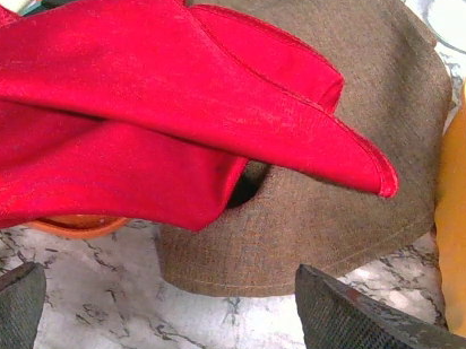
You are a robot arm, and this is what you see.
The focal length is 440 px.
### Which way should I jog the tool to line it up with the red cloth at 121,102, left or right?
Going by the photo, left.

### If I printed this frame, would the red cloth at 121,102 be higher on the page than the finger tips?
Yes.

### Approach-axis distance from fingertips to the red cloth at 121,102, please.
I'd say 0.072 metres.

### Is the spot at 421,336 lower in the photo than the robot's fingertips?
Yes.

